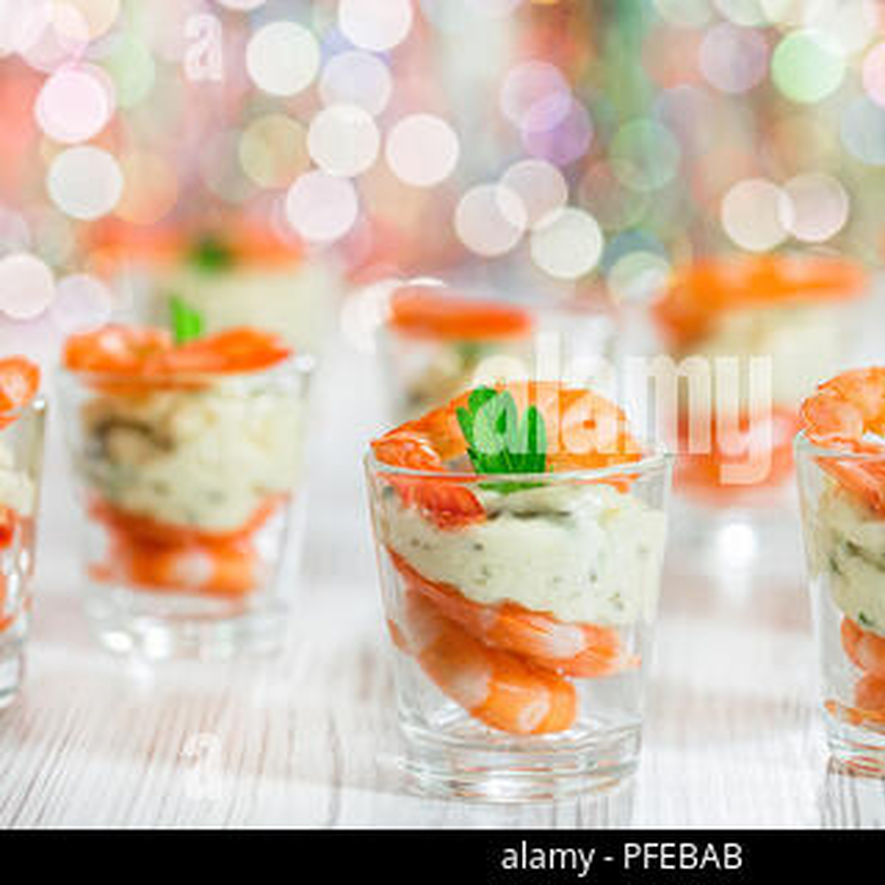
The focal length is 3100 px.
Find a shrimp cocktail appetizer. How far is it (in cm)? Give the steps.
Position in the image: (521, 587)
Edges: (515, 383), (521, 797)
Span in pixels = sqrt((521 - 515)^2 + (797 - 383)^2) = 414 px
Physical span ≈ 7.0 cm
Depth = focal length * physical span / span in pixels = 3100 * 7.0 / 414 = 52.4 cm
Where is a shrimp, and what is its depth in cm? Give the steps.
Position in the image: (524, 629)
Edges: (394, 565), (631, 667)
Span in pixels = sqrt((631 - 394)^2 + (667 - 565)^2) = 258 px
Physical span ≈ 4.3 cm
Depth = focal length * physical span / span in pixels = 3100 * 4.3 / 258 = 51.7 cm
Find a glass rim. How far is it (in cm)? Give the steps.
Position in the image: (548, 477)
Edges: (369, 471), (673, 460)
Span in pixels = sqrt((673 - 369)^2 + (471 - 460)^2) = 304 px
Physical span ≈ 5.2 cm
Depth = focal length * physical span / span in pixels = 3100 * 5.2 / 304 = 53.0 cm
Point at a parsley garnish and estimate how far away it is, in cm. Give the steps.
Position in the image: (501, 435)
Edges: (471, 391), (537, 485)
Span in pixels = sqrt((537 - 471)^2 + (485 - 391)^2) = 115 px
Physical span ≈ 1.9 cm
Depth = focal length * physical span / span in pixels = 3100 * 1.9 / 115 = 51.2 cm
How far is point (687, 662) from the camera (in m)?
0.617
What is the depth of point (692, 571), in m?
0.701
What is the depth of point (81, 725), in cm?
57.5
